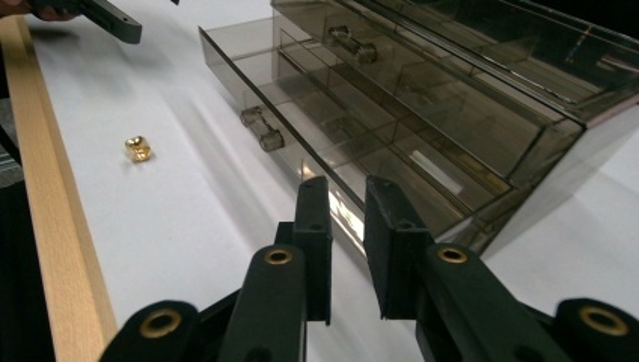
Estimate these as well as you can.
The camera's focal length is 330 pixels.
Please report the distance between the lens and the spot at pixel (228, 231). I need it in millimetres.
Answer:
roughly 192 millimetres
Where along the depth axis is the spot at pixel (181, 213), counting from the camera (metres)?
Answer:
roughly 0.198 metres
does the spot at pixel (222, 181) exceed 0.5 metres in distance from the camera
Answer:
no
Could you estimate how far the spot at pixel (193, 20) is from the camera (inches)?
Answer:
roughly 15.5 inches
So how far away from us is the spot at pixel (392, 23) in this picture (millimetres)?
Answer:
roughly 168 millimetres
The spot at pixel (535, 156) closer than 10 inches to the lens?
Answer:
yes
